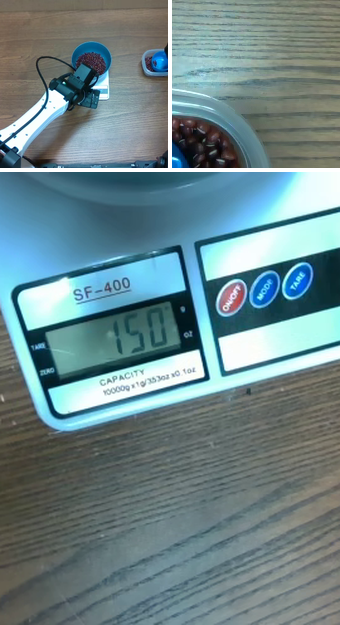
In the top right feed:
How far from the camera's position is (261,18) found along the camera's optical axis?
0.23m

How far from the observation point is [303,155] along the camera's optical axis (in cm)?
22.4

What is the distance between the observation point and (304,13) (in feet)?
0.76

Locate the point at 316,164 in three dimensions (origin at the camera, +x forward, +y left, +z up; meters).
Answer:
(0.225, -0.038, -0.053)

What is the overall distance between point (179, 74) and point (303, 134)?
92mm

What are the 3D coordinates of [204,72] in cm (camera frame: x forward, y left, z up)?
(21.9, 3.6, 0.8)

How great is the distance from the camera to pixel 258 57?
0.23 metres

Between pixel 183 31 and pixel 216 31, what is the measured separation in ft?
0.07

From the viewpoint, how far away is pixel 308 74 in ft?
0.75

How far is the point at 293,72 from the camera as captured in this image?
0.23 m

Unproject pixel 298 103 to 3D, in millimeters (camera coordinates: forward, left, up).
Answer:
(226, -27, -13)

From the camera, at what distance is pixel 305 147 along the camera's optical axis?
0.23 metres

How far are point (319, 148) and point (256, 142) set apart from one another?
89 mm

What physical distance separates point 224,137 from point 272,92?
0.06 m

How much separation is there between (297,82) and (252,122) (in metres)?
0.04

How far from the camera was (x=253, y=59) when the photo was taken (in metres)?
0.23

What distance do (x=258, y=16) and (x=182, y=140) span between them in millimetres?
103

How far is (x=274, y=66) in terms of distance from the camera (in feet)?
0.74
